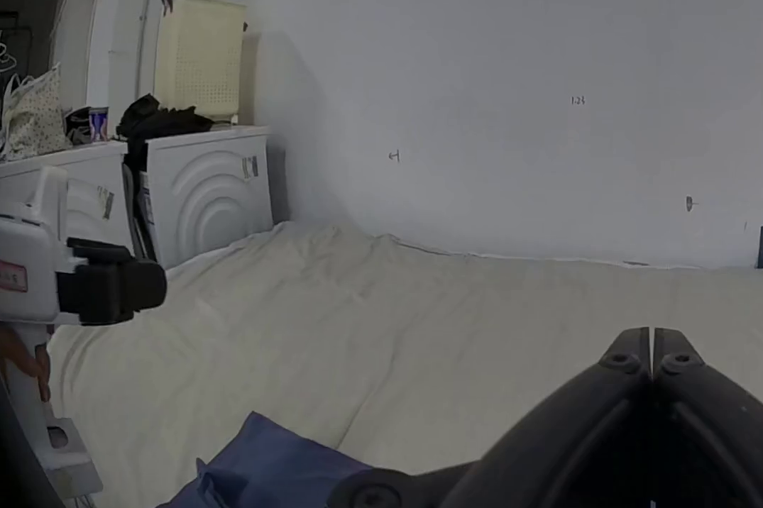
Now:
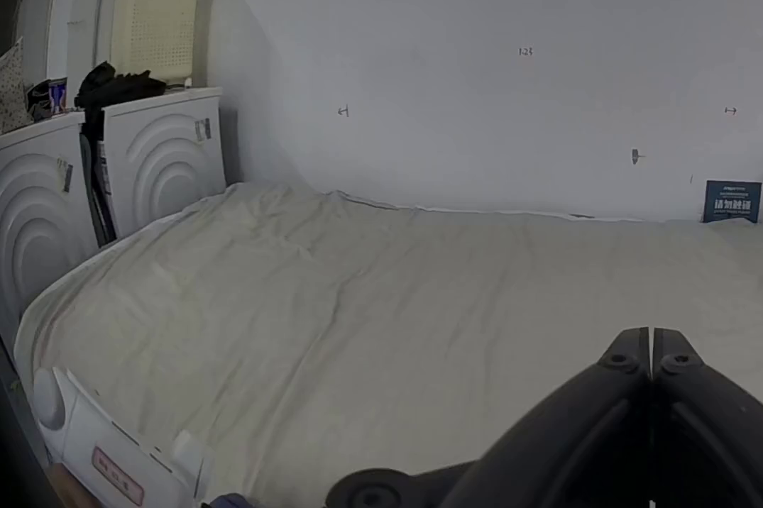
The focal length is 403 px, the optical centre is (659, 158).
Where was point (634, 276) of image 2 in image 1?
[693, 326]
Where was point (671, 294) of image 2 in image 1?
[730, 344]
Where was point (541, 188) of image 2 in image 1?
[595, 235]
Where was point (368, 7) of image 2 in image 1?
[418, 54]
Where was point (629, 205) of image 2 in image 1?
[682, 251]
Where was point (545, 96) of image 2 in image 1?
[598, 145]
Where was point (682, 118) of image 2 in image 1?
[735, 164]
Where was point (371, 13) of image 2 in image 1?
[421, 60]
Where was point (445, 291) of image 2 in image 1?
[503, 341]
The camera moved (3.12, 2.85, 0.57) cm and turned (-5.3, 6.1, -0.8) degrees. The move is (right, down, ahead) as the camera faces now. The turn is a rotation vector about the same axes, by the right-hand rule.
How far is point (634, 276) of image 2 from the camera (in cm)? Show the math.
In image 1: (693, 326)
Lens distortion: too large to triangulate
Depth ≈ 80.5 cm
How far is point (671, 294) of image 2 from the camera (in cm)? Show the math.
In image 1: (730, 344)
Lens distortion: too large to triangulate
Depth ≈ 73.6 cm
